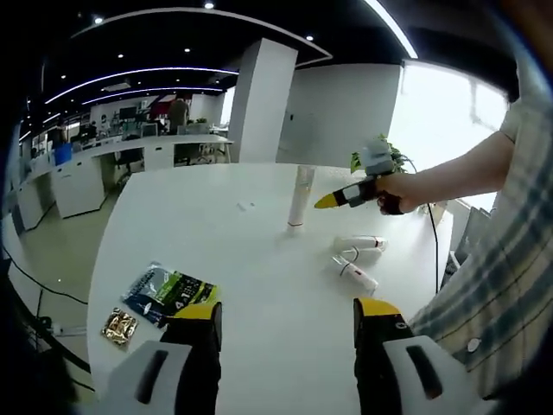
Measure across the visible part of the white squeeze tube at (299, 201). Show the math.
Real span ≈ 15.9 cm
Edges: (294, 228), (307, 165)
Span in the image = √((307 - 294)² + (228 - 165)²) = 64 px
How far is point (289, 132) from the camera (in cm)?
353.8
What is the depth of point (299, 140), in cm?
337.3
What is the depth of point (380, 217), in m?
0.713
